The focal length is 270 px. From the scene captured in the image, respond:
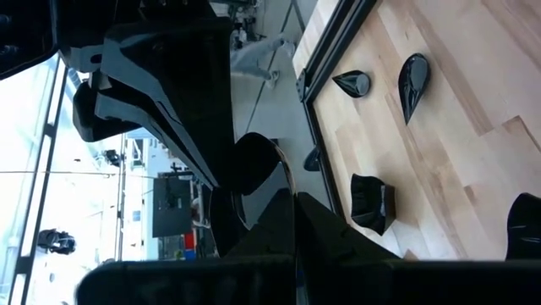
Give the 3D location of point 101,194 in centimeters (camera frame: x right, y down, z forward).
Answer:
(-257.7, 59.4, 409.2)

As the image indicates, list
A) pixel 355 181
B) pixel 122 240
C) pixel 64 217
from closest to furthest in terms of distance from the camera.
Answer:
pixel 355 181 < pixel 64 217 < pixel 122 240

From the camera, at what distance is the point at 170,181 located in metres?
3.233

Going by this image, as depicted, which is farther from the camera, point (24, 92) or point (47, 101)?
point (24, 92)

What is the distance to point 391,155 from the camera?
43.4 centimetres

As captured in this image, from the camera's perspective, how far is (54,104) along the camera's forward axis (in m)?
2.531

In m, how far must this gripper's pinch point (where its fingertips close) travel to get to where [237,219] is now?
0.050

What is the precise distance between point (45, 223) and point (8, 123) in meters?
1.159

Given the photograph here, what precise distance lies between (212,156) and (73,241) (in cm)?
460.6

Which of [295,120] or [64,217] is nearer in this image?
[295,120]

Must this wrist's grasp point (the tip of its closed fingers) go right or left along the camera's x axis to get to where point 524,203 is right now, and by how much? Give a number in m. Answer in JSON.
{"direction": "right", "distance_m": 0.209}

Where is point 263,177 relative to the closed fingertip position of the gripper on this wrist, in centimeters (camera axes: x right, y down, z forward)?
(-1.5, -0.8, 2.8)

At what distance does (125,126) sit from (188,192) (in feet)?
10.583

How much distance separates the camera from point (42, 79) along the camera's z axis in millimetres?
2893

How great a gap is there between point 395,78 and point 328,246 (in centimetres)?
41.9

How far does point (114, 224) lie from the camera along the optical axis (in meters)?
4.035

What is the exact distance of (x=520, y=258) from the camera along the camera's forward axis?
0.246m

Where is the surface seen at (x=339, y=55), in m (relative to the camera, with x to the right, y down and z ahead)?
(0.135, -0.201, 0.553)

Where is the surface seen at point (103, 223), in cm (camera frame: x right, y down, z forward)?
(-248.6, 100.0, 398.4)

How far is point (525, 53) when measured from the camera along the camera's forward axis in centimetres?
25.9

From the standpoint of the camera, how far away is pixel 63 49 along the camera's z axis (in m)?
0.134

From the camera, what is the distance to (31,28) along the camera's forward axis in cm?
12.1

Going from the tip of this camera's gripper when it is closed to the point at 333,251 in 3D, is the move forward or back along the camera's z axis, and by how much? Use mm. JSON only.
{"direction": "back", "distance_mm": 47}

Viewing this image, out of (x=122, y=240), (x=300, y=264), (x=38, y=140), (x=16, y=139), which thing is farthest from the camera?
(x=122, y=240)

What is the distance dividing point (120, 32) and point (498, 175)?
1.163ft

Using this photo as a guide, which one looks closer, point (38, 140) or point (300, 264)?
point (300, 264)

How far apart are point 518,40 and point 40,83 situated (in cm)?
382.1
